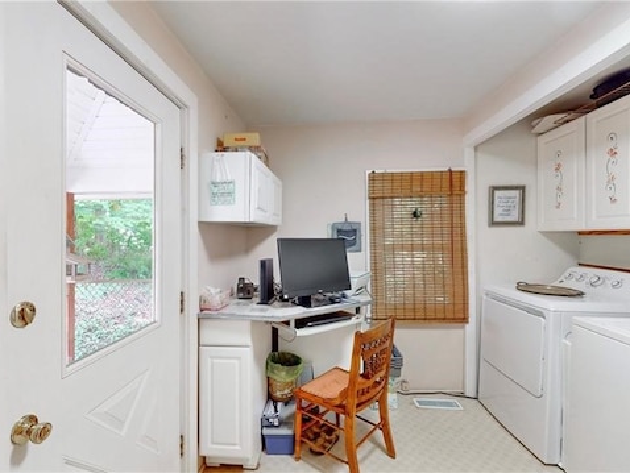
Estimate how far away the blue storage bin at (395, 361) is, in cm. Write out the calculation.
Endpoints: (394, 344), (391, 377)
Actual size ≈ 26.3 cm
Apparent size = √((394 - 391)² + (377 - 344)²) = 33 px
Focal length ≈ 310 px
Depth = focal length × actual size / apparent size = 310 × 26.3 / 33 = 247.1 cm
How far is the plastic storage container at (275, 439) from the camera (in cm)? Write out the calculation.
Endpoints: (282, 424), (281, 455)
Actual size ≈ 19.3 cm
Apparent size = √((282 - 281)² + (455 - 424)²) = 31 px
Depth = focal length × actual size / apparent size = 310 × 19.3 / 31 = 193.0 cm
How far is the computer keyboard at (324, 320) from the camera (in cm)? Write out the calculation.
Endpoints: (294, 326), (354, 314)
Actual size ≈ 38.4 cm
Apparent size = √((354 - 294)² + (326 - 314)²) = 61 px
Depth = focal length × actual size / apparent size = 310 × 38.4 / 61 = 195.1 cm
